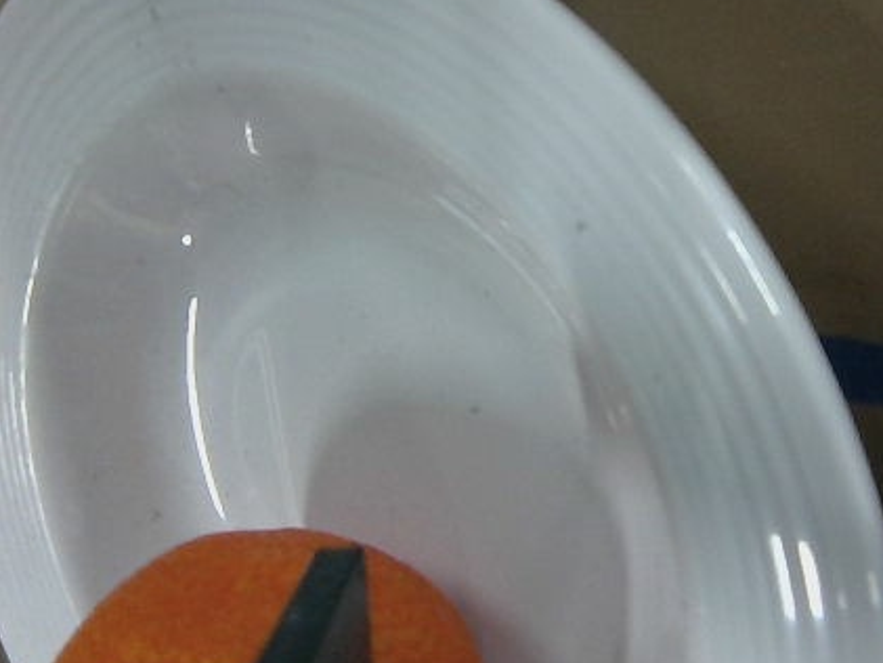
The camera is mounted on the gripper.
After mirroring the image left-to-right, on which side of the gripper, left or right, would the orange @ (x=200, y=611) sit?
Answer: Right.
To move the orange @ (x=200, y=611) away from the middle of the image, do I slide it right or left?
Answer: Left.
